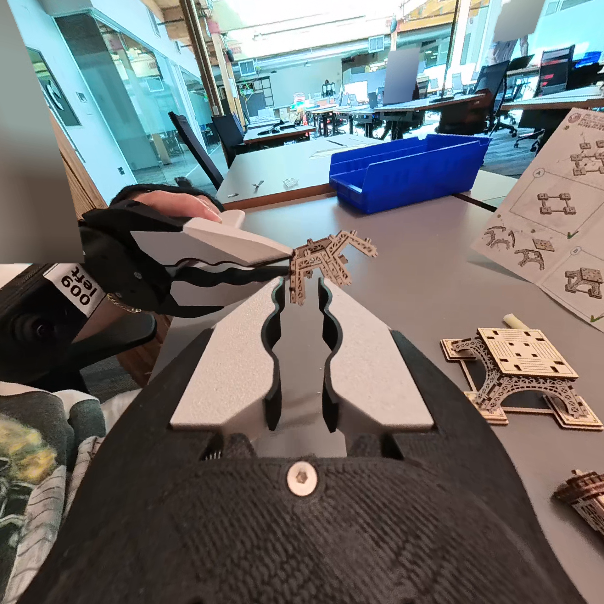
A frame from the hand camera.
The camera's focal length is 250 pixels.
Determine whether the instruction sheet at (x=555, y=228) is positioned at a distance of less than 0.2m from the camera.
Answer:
No
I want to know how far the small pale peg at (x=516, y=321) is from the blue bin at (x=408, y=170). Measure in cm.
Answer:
My estimate is 38.7cm.
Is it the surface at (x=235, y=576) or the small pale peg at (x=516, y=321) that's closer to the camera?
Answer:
I'd say the surface at (x=235, y=576).
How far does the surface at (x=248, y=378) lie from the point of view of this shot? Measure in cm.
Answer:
The camera is 7.5cm from the surface at (x=248, y=378).
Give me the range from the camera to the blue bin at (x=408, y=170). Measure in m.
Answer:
Depth: 0.513m.
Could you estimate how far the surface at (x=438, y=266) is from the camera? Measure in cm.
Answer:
I'd estimate 36.3cm.
